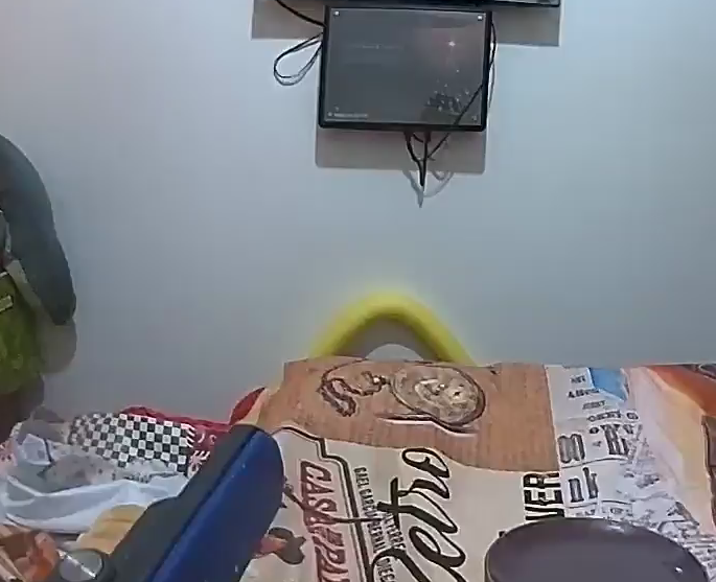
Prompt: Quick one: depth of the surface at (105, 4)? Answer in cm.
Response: Around 148.4cm

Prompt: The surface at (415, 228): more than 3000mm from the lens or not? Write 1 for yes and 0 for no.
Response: 0

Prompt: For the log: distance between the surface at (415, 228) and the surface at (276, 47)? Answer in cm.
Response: Around 56.1cm

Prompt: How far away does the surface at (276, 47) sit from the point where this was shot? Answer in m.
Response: Around 1.481m

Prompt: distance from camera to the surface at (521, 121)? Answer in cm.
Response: Around 147.4cm

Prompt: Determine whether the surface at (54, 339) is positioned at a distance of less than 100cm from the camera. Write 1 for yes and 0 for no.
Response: 0

